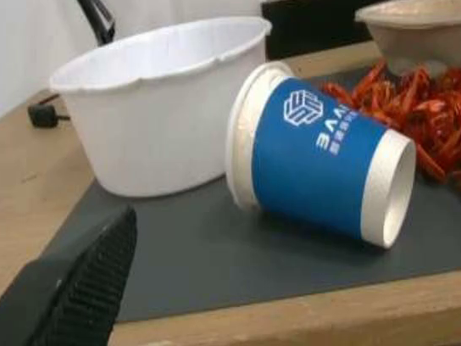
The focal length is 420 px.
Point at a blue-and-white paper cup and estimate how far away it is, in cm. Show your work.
Position in the image: (317, 161)
Opposite edges: (229, 127), (413, 181)
Size in the image = √((413 - 229)² + (181 - 127)²) = 192 px
Actual size ≈ 13.1 cm
Distance = focal length × actual size / size in the image = 420 × 13.1 / 192 = 28.7 cm
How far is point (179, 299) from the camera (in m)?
0.275
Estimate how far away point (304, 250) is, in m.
0.291
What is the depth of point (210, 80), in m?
0.357
